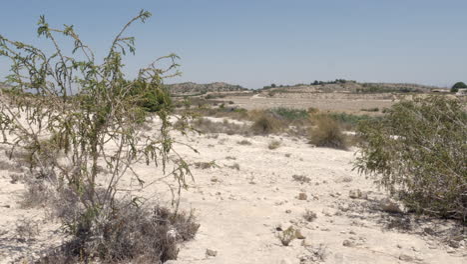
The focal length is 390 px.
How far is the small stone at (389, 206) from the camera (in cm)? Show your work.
Edges: (379, 205), (403, 210)
True size ≈ 40.6 cm
Apparent size = sqrt((403 - 379)^2 + (210 - 205)^2) = 25 px
Distance = focal length * true size / apparent size = 390 * 40.6 / 25 = 633.4 cm
